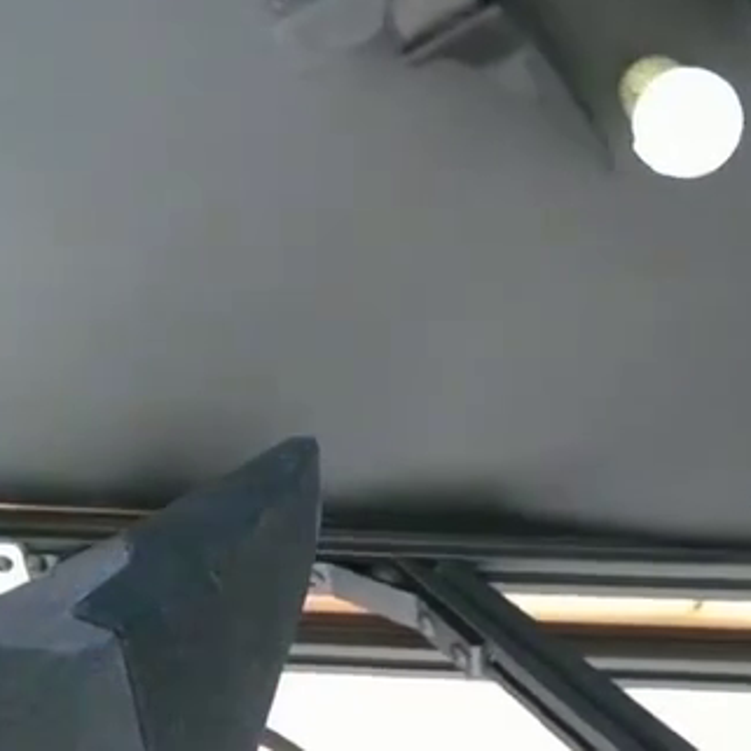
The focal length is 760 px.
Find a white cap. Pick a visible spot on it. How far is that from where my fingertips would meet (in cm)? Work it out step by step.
Where the fingertips would meet: pixel (542, 469), depth ≈ 11.0 cm
White cap: pixel (686, 106), depth ≈ 18.8 cm
Forward = object depth - fingertip depth = 18.8 - 11.0 = 7.8 cm
Right of the fingertips ≈ 4.3 cm
Down from the fingertips ≈ -7.6 cm
Straight-line distance = √(forward² + right² + down²) = √(7.8² + 4.3² + (-7.6)²) = 11.7 cm
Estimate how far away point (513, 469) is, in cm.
30.4
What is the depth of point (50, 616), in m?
0.06
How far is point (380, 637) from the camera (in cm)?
32.4
